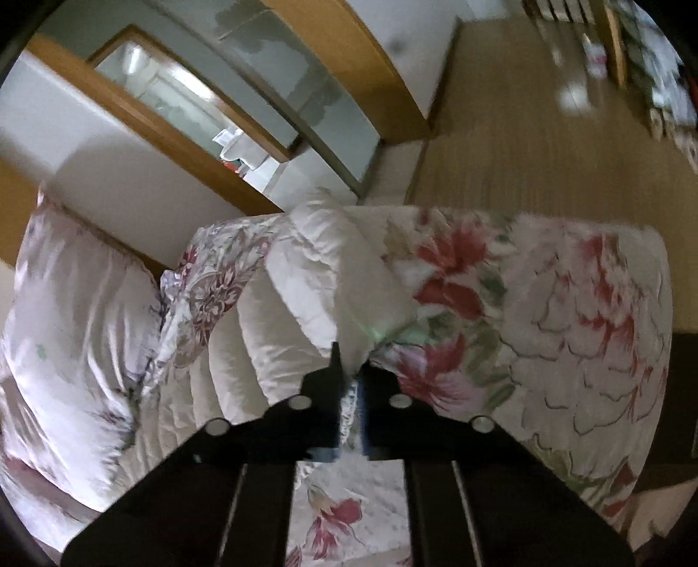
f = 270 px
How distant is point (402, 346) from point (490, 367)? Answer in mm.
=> About 51 millimeters apart.
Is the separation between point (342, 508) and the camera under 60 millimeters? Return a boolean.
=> False
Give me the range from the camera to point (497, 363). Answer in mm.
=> Close to 116 millimeters.
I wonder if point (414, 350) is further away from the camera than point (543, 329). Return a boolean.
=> True
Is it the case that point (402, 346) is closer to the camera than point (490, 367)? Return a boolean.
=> False
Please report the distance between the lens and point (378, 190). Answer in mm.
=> Point (378, 190) sits about 1099 millimeters away.
